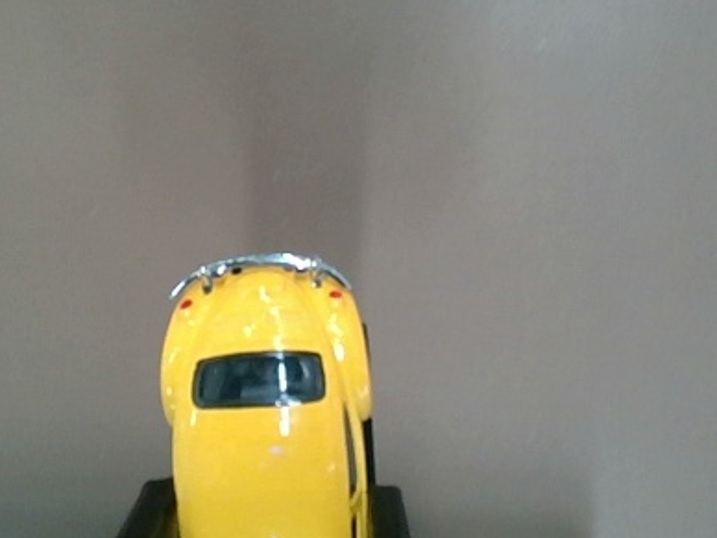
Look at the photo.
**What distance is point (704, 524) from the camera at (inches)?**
11.4 inches

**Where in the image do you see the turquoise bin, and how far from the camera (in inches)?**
I can't see the turquoise bin here.

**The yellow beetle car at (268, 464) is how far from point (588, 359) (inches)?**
7.3 inches

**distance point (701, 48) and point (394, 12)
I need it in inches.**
4.7 inches

